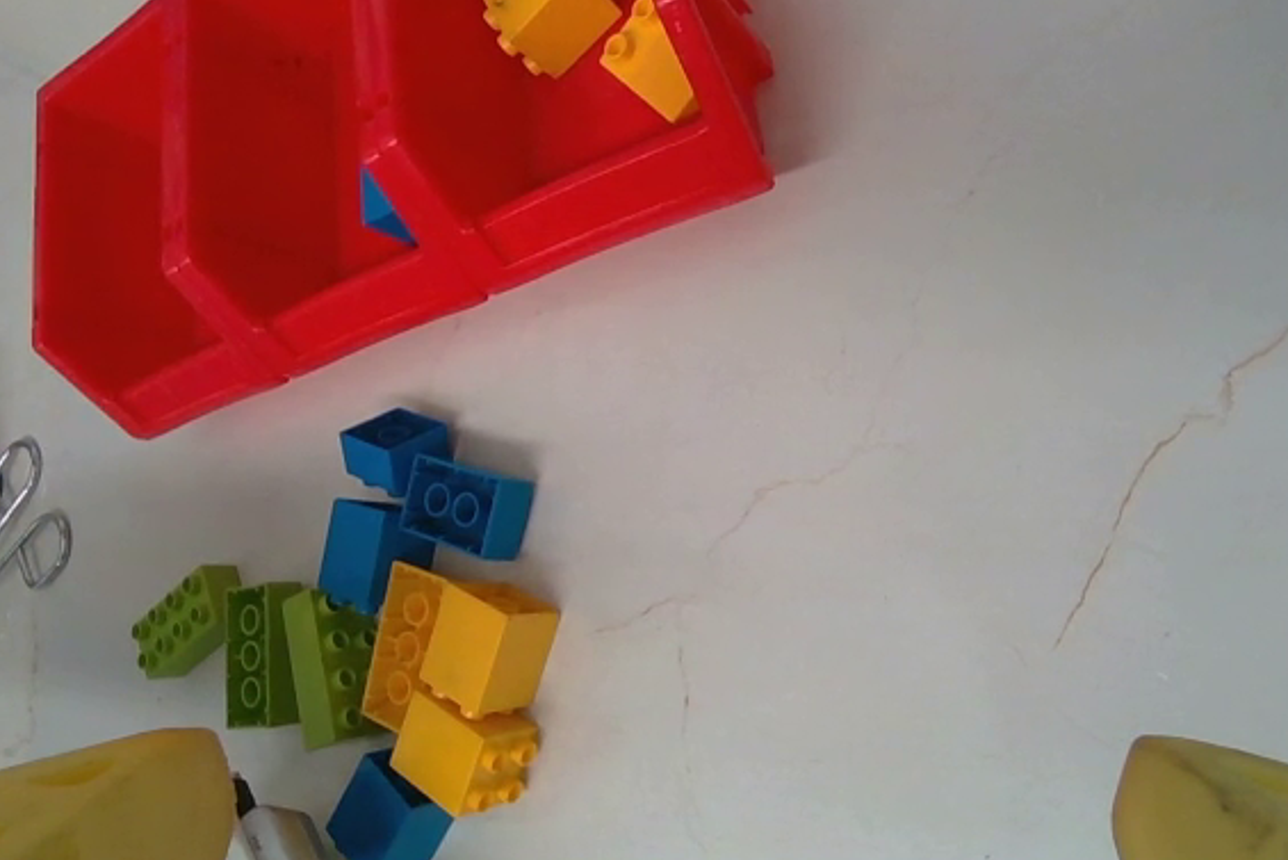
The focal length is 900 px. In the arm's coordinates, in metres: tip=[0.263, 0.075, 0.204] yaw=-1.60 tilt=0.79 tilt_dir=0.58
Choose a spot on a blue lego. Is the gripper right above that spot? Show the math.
Blue lego: pixel (388, 831)
Going straight down, the gripper lands at: (1008, 662)
Error right in the image ≈ -0.218 m
Error up in the image ≈ -0.068 m
Image right, in the arm's axes = (cos(yaw), sin(yaw)) = (cos(-1.60), sin(-1.60)) = (-0.029, -1.000)
Image up, in the arm's axes = (-sin(yaw), cos(yaw)) = (1.000, -0.029)
Move = error right × image right + error up × image up = -0.218 × (-0.029, -1.000) + (-0.068) × (1.000, -0.029) = (-0.062, 0.220) m
Target = tip + move = (0.263, 0.075) + (-0.062, 0.220) = (0.201, 0.295) m
Distance to move = √((-0.062)² + 0.220²) = 0.229 m
Lined up (within 0.02 m)? 0.229 ≥ 0.02, so no
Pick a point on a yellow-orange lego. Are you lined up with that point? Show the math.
Yellow-orange lego: pixel (466, 763)
Going straight down, the gripper lands at: (1008, 662)
Error right in the image ≈ -0.179 m
Error up in the image ≈ -0.039 m
Image right, in the arm's axes = (cos(yaw), sin(yaw)) = (cos(-1.60), sin(-1.60)) = (-0.029, -1.000)
Image up, in the arm's axes = (-sin(yaw), cos(yaw)) = (1.000, -0.029)
Move = error right × image right + error up × image up = -0.179 × (-0.029, -1.000) + (-0.039) × (1.000, -0.029) = (-0.034, 0.180) m
Target = tip + move = (0.263, 0.075) + (-0.034, 0.180) = (0.229, 0.255) m
Distance to move = √((-0.034)² + 0.180²) = 0.183 m
Lined up (within 0.02 m)? 0.183 ≥ 0.02, so no
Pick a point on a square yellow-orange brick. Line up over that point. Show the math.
Square yellow-orange brick: pixel (491, 644)
Going straight down, the gripper lands at: (1008, 662)
Error right in the image ≈ -0.169 m
Error up in the image ≈ 0.002 m
Image right, in the arm's axes = (cos(yaw), sin(yaw)) = (cos(-1.60), sin(-1.60)) = (-0.029, -1.000)
Image up, in the arm's axes = (-sin(yaw), cos(yaw)) = (1.000, -0.029)
Move = error right × image right + error up × image up = -0.169 × (-0.029, -1.000) + 0.002 × (1.000, -0.029) = (0.007, 0.169) m
Target = tip + move = (0.263, 0.075) + (0.007, 0.169) = (0.270, 0.244) m
Distance to move = √(0.007² + 0.169²) = 0.169 m
Lined up to begin with (within 0.02 m)? 0.169 ≥ 0.02, so no
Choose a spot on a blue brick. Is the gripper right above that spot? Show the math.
Blue brick: pixel (461, 507)
Going straight down, the gripper lands at: (1008, 662)
Error right in the image ≈ -0.196 m
Error up in the image ≈ 0.053 m
Image right, in the arm's axes = (cos(yaw), sin(yaw)) = (cos(-1.60), sin(-1.60)) = (-0.029, -1.000)
Image up, in the arm's axes = (-sin(yaw), cos(yaw)) = (1.000, -0.029)
Move = error right × image right + error up × image up = -0.196 × (-0.029, -1.000) + 0.053 × (1.000, -0.029) = (0.059, 0.194) m
Target = tip + move = (0.263, 0.075) + (0.059, 0.194) = (0.322, 0.269) m
Distance to move = √(0.059² + 0.194²) = 0.203 m
Lined up (within 0.02 m)? 0.203 ≥ 0.02, so no
